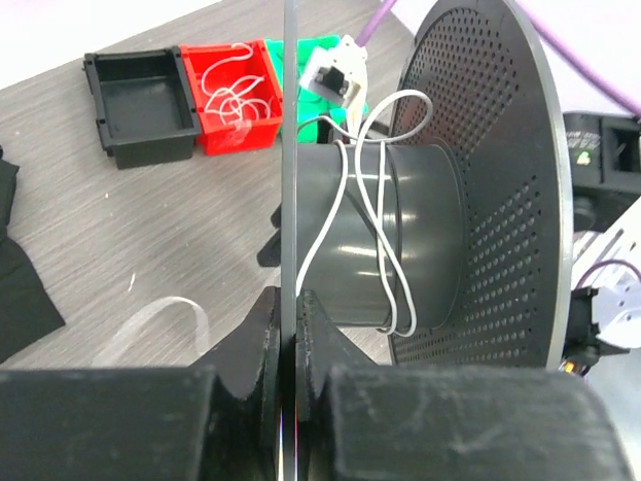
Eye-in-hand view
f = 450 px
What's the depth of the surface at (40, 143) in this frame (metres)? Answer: 0.568 metres
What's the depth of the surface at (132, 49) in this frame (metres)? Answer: 0.661 metres
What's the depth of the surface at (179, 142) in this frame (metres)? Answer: 0.570 metres
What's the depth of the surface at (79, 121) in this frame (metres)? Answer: 0.595 metres
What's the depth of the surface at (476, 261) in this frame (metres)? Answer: 0.144 metres
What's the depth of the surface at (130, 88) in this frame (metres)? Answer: 0.636 metres
